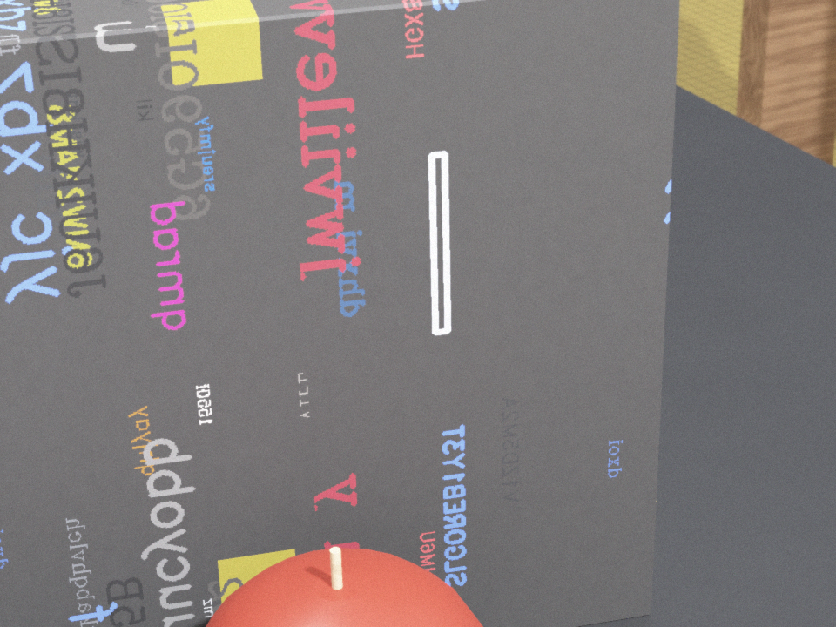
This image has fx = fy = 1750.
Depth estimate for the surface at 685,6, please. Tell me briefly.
Roughly 396.4 cm from the viewpoint.
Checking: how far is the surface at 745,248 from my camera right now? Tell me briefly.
Around 72.2 cm.
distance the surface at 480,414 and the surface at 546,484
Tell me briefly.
About 3.1 cm, straight-line.
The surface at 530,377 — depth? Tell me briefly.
Somewhere near 46.1 cm.
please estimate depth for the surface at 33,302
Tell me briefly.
About 41.9 cm.
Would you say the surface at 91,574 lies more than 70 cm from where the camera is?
no
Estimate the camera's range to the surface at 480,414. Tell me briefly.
Estimated at 46.2 cm.
